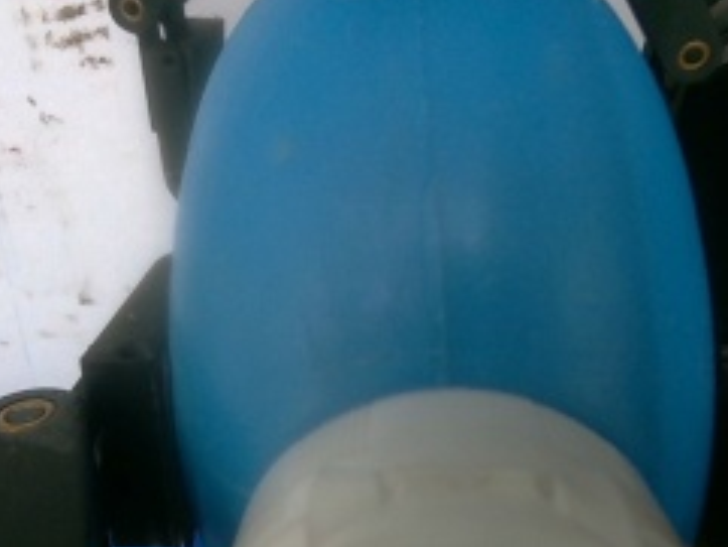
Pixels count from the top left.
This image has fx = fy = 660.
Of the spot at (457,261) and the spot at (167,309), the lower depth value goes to the spot at (457,261).
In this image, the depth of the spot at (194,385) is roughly 2.9 in.
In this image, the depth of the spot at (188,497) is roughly 3.1 in.
